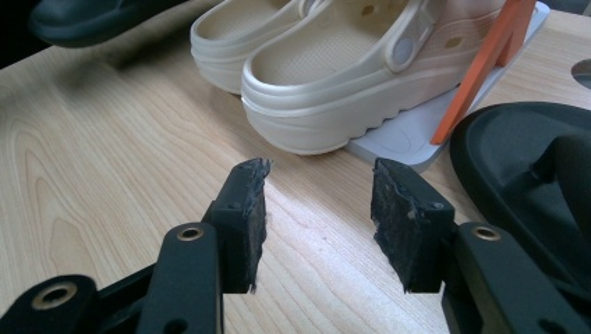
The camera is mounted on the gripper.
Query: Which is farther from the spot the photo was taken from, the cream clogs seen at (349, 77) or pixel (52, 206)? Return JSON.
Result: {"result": "pixel (52, 206)"}
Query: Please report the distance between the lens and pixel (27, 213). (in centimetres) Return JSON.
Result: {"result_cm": 24.0}
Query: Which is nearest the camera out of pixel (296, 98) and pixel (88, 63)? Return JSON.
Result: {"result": "pixel (296, 98)"}
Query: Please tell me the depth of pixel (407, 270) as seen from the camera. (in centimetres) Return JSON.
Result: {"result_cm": 8.1}
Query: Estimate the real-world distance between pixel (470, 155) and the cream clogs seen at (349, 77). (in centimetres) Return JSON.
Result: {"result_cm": 9.0}
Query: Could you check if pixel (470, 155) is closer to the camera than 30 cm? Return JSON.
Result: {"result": true}
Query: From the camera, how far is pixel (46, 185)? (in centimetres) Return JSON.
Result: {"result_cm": 25.5}
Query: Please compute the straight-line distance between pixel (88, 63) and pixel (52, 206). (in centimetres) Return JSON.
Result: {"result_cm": 22.3}
